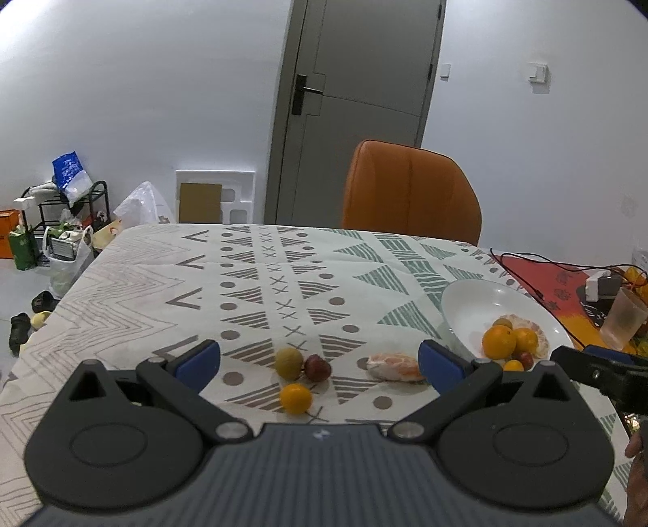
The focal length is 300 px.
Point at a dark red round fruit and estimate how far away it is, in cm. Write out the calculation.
Location: (316, 368)
Endpoints: (306, 359), (326, 379)
Span in the image = sqrt((326 - 306)^2 + (379 - 359)^2) = 28 px
True span ≈ 2.4 cm
Depth = focal length * true span / span in the image = 300 * 2.4 / 28 = 25.7 cm
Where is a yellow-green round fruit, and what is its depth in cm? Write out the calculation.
Location: (288, 361)
Endpoints: (274, 364), (302, 364)
Span in the image = 302 - 274 = 28 px
True span ≈ 2.4 cm
Depth = focal length * true span / span in the image = 300 * 2.4 / 28 = 25.7 cm
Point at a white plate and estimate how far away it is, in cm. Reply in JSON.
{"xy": [471, 304], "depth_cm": 36.3}
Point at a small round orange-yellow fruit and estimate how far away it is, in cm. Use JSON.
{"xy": [295, 397], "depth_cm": 21.5}
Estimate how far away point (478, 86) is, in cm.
110.6
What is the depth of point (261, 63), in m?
1.29
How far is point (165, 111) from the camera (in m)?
1.31
